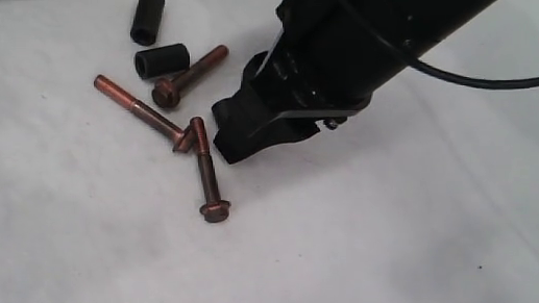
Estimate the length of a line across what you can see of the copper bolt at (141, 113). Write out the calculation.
Actual span ≈ 7.5 cm
Opposite edges: (94, 82), (191, 147)
Span in pixels = √((191 - 94)² + (147 - 82)²) = 117 px
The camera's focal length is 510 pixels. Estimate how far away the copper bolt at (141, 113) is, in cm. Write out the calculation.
Distance = focal length × actual span / span in pixels = 510 × 7.5 / 117 = 32.7 cm
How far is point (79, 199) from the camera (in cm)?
31.7
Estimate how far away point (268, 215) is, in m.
0.362
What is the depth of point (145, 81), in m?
0.356
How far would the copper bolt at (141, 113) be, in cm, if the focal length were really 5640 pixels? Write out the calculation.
Distance = focal length × actual span / span in pixels = 5640 × 7.5 / 117 = 361.5 cm
